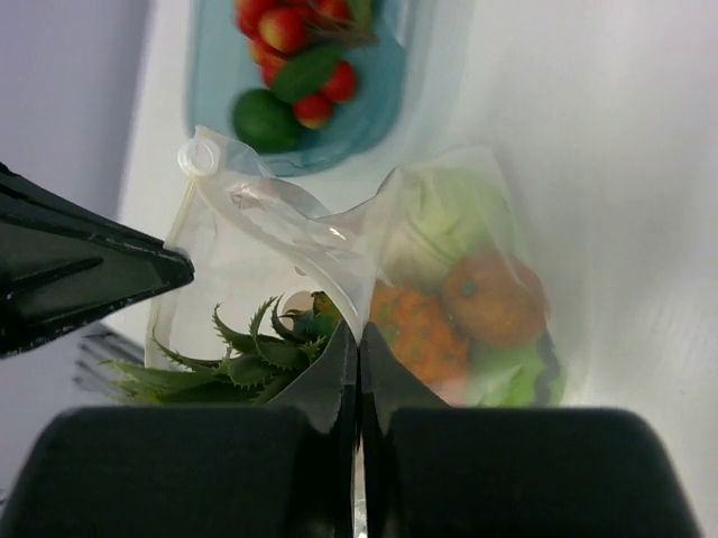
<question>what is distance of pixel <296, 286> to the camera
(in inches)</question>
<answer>Approximately 7.8 inches</answer>
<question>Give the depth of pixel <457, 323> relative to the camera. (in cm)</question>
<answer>Approximately 32.0 centimeters</answer>
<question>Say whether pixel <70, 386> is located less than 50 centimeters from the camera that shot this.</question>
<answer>No</answer>
